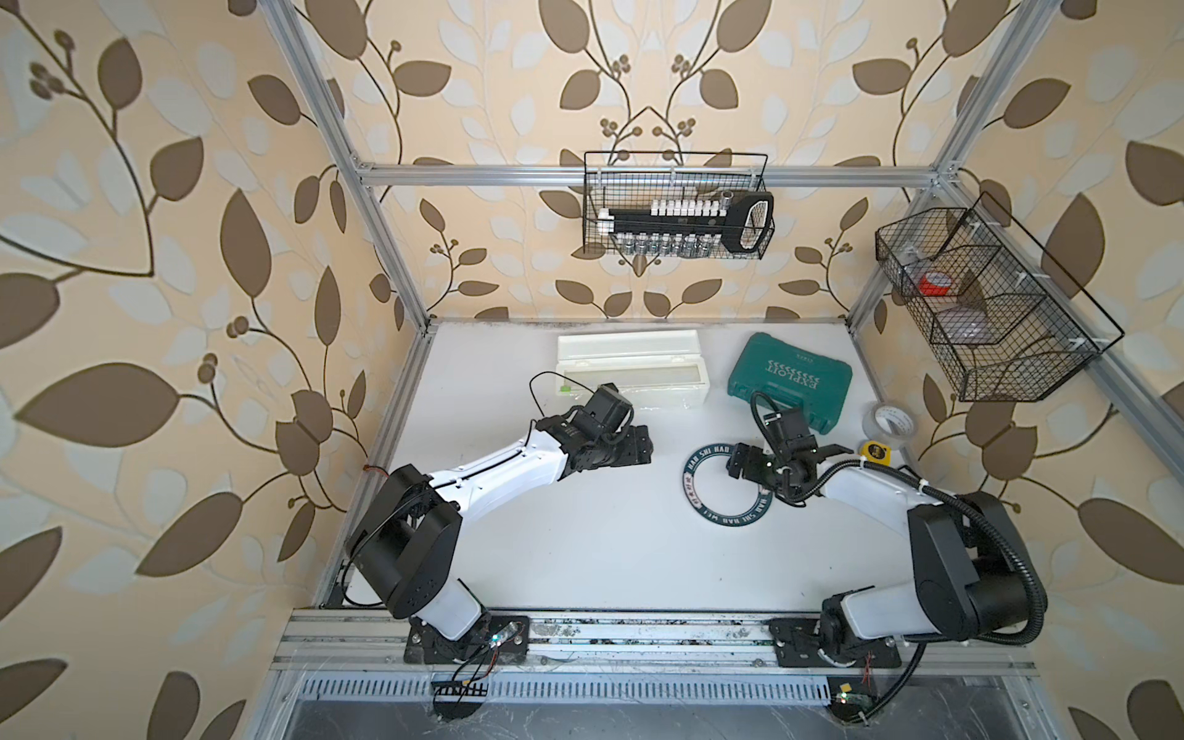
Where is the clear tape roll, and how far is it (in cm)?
(884, 423), 103.0 cm
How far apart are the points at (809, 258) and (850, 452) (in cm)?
61.1
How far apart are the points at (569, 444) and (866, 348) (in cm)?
99.3
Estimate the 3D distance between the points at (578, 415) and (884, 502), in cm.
41.0
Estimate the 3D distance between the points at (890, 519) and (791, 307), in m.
0.805
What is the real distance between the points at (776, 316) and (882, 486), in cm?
77.8
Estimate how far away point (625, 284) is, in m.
1.171
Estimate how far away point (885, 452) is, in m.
0.956
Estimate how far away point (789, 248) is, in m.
1.090
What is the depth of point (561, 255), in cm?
110.6
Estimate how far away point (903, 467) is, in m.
0.947
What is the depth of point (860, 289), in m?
1.184
